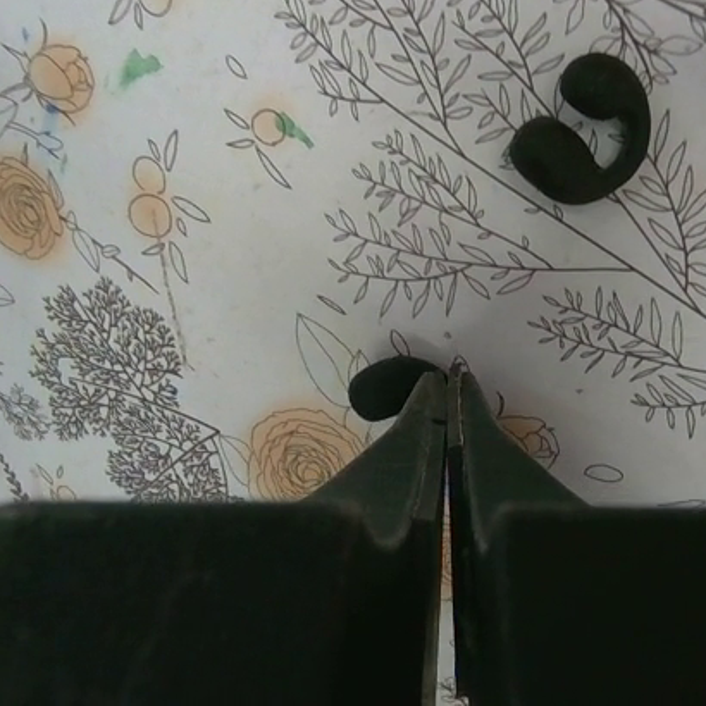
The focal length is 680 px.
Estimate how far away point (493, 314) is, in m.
0.148
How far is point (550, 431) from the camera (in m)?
0.153
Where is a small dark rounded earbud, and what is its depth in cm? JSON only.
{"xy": [601, 86], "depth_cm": 11.9}
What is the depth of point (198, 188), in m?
0.161
